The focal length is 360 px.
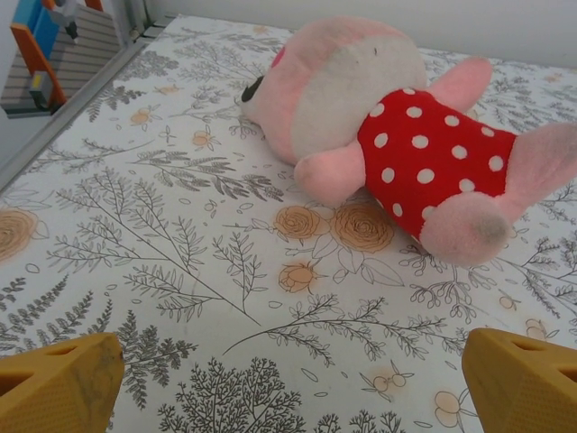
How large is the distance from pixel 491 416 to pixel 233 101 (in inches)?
11.15

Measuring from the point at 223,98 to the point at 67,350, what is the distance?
0.863 feet

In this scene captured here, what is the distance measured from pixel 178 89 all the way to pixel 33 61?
14.1 centimetres

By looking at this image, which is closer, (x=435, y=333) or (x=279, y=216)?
(x=435, y=333)

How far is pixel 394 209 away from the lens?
19.5 cm

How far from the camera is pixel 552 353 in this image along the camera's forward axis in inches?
2.93

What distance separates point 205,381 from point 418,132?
0.164 m

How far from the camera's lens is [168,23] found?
432mm

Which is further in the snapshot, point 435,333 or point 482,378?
point 435,333

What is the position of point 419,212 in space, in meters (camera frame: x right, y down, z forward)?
(0.069, -0.002, 0.180)

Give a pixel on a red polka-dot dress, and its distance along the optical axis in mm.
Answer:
(397, 135), 191 mm

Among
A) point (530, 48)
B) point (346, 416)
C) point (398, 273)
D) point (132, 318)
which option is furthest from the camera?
point (530, 48)

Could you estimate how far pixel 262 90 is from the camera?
0.233 meters

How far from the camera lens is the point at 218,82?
0.325m

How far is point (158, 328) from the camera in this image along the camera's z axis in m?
0.176

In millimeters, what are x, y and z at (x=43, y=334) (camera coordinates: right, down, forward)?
(-118, 57, 171)

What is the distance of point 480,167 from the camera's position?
18.0 cm

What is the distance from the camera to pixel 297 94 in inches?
8.22
